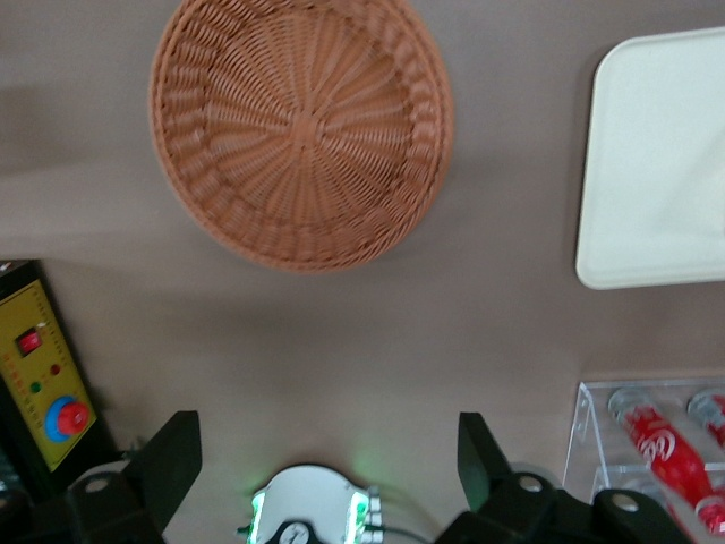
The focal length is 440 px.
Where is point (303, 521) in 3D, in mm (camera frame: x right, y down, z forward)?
(-85, 332, 595)

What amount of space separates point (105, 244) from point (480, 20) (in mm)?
494

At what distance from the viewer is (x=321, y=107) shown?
450 mm

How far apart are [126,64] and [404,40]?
0.952ft

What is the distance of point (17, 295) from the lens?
51.5cm

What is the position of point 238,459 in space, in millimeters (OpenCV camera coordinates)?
(-201, 287, 691)

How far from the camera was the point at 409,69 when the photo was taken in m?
0.41

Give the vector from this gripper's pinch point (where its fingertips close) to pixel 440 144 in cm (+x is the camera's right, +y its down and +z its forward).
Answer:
(8.3, -17.9, 25.2)

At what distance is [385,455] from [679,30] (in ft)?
2.06

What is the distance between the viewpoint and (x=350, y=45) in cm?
42.3

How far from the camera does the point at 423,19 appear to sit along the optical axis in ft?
1.39

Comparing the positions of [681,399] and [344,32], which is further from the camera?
[681,399]

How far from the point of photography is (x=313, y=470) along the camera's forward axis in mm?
661

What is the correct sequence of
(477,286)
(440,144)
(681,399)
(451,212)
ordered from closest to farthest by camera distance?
1. (440,144)
2. (451,212)
3. (477,286)
4. (681,399)

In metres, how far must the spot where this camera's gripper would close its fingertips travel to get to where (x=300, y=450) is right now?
0.56

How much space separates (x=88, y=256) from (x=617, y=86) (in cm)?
63.4

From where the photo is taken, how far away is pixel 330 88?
1.450 feet

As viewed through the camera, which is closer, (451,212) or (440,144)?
(440,144)

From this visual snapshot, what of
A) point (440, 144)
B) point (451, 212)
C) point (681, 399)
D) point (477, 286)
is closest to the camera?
point (440, 144)

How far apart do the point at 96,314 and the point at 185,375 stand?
142mm

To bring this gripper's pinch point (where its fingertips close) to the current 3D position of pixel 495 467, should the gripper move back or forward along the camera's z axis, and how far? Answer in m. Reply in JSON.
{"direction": "back", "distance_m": 0.049}

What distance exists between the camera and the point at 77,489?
0.10 m

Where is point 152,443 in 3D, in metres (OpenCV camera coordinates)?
(-0.060, 0.047, 0.123)

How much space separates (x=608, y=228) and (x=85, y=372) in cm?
72.1

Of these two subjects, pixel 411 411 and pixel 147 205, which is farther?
pixel 411 411

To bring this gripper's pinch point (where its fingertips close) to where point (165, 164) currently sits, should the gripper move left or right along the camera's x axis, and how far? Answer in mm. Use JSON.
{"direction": "left", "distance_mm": 189}

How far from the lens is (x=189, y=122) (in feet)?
1.47
